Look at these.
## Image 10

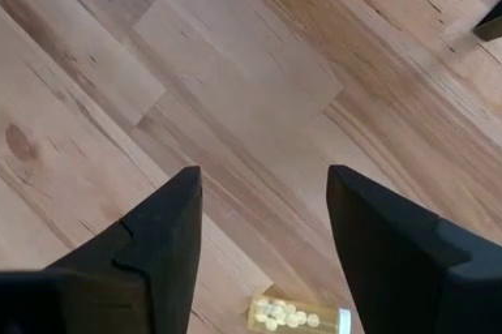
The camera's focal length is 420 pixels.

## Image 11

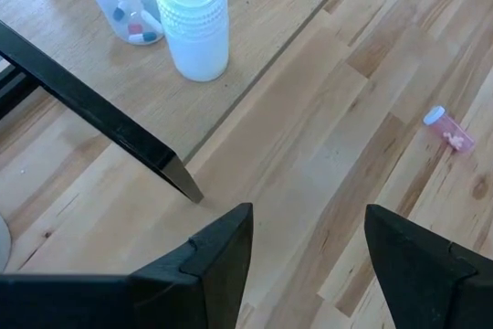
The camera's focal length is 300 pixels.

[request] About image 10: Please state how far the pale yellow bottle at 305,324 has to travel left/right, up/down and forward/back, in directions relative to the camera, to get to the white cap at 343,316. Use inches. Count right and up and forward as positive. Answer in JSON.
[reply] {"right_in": 1.0, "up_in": 0.3, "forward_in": -0.1}
